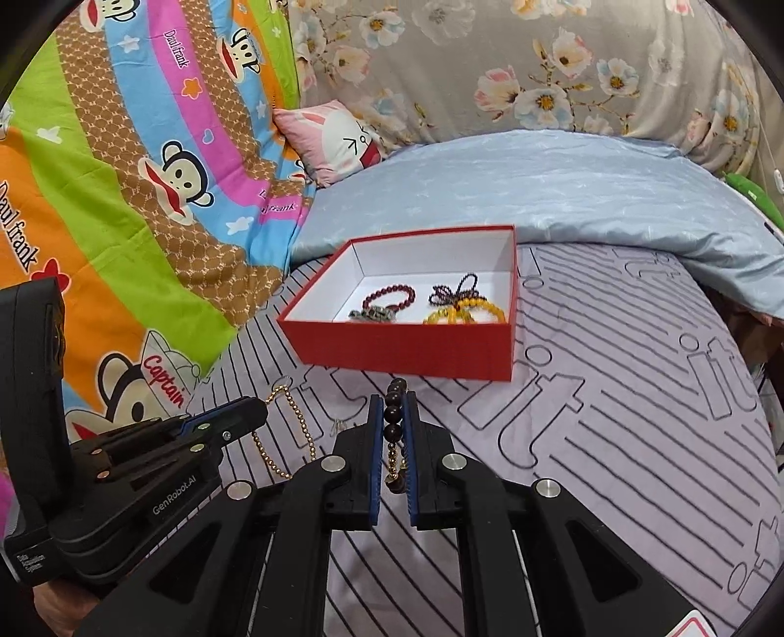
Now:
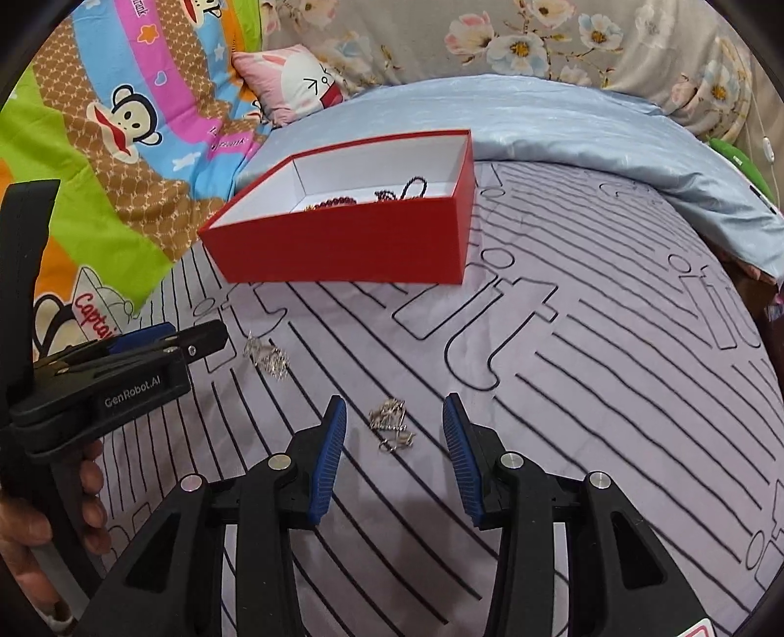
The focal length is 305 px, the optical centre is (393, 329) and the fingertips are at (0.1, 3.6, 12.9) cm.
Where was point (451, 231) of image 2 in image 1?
[505, 345]
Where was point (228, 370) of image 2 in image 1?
[318, 448]
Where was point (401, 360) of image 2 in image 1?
[466, 446]
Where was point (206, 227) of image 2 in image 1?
[282, 318]
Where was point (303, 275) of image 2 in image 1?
[376, 366]
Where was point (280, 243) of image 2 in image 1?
[359, 343]
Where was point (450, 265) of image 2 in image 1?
[502, 367]
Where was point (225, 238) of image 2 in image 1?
[302, 331]
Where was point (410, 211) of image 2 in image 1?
[472, 332]
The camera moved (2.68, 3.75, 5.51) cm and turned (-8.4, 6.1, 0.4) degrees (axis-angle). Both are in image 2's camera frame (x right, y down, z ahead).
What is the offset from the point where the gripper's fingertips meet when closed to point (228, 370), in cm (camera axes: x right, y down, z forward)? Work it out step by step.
Match in image 1: (318, 448)
Lens distortion: too large to triangulate
Depth by eye ≈ 19.6 cm
Right of the camera ≈ -12.0 cm
Down from the camera ≈ 3.0 cm
From the fingertips = (right, down, depth) - fingertips = (-12.0, 3.0, 19.6) - (0.1, 3.6, 12.9) = (-12.1, -0.6, 6.7) cm
Between the fingers? no
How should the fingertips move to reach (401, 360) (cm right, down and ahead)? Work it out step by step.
Match in image 1: (466, 446)
Lens distortion: too large to triangulate
Depth by eye ≈ 17.4 cm
Right of the camera = (x - centre x) · depth / focal length = (401 - 393) · 17.4 / 305 = 0.5 cm
Down from the camera = (y - centre y) · depth / focal length = (360 - 329) · 17.4 / 305 = 1.8 cm
From the fingertips = (right, down, depth) - fingertips = (0.5, 1.8, 17.4) - (0.1, 3.6, 12.9) = (0.4, -1.8, 4.5) cm
Between the fingers? no
